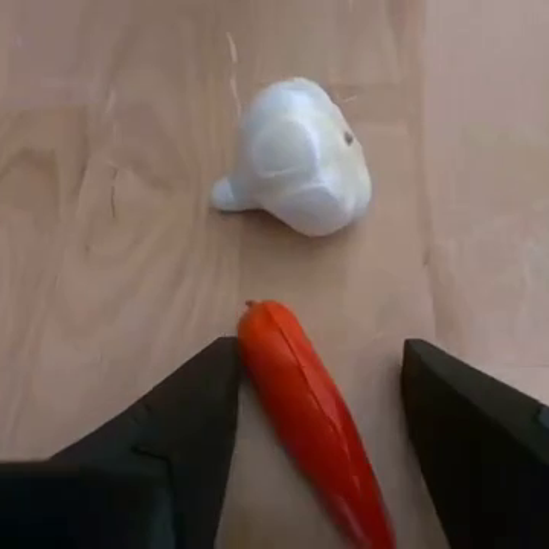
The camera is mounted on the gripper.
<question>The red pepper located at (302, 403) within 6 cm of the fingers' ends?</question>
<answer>Yep.</answer>
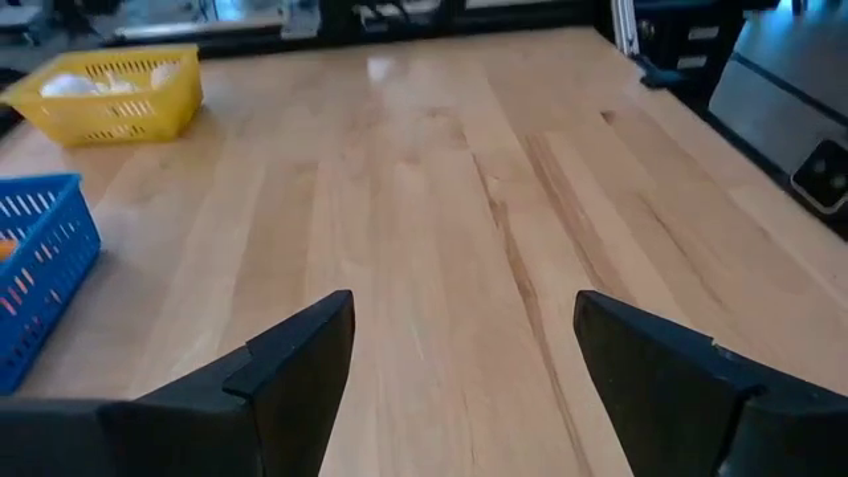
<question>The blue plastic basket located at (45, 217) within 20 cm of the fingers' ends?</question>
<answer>Nope.</answer>
